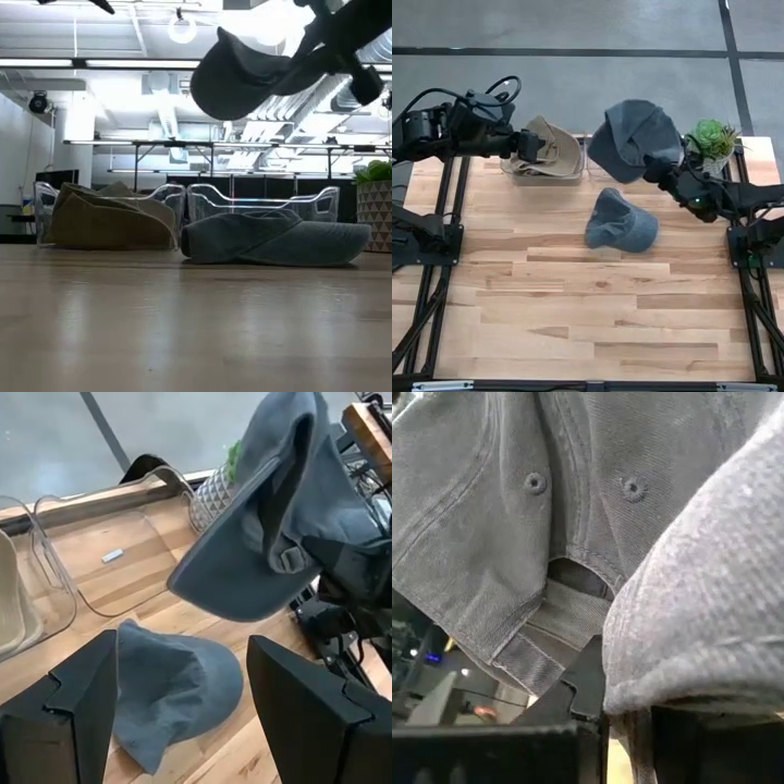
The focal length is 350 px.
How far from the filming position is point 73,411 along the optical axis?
1.80 m

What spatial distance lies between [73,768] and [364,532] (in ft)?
1.22

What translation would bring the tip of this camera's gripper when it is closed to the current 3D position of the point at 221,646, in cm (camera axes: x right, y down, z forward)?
(4.0, 7.4, 46.5)

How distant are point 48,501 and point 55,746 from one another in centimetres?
53.2

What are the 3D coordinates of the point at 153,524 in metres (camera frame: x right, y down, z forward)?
(-0.079, -0.116, 0.638)

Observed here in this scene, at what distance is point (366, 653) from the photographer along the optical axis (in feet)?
2.72

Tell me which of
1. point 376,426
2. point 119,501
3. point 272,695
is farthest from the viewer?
point 376,426

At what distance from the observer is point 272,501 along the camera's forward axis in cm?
27.3

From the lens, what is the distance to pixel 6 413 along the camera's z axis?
1.55 meters

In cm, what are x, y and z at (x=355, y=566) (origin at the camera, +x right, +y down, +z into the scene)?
(15.0, -2.1, 34.7)

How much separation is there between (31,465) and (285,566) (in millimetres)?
1536

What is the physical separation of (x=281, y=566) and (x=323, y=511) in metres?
0.08

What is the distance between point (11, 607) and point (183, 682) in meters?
0.25

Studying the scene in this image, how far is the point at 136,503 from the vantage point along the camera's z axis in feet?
2.06

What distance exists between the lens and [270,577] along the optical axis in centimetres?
32.5

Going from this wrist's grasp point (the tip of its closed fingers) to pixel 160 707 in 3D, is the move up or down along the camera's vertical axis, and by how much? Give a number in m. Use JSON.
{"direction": "down", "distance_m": 0.139}

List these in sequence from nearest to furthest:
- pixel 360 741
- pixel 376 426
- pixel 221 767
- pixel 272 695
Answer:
pixel 360 741 < pixel 272 695 < pixel 221 767 < pixel 376 426

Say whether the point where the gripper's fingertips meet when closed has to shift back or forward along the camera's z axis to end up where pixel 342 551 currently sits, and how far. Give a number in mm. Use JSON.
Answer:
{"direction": "forward", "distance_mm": 235}

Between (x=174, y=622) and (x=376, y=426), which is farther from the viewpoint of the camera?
(x=376, y=426)

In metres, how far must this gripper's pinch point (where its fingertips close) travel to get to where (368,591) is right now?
0.28

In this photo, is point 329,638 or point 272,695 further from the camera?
point 329,638

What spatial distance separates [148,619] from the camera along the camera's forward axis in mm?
555

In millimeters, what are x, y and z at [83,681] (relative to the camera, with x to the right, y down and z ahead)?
(-23, 19, 70)

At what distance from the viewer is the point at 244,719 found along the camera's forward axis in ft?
1.93

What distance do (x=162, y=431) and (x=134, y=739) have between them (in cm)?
206.2

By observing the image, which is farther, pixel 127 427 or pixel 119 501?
pixel 127 427

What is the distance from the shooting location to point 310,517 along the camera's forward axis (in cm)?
34.7
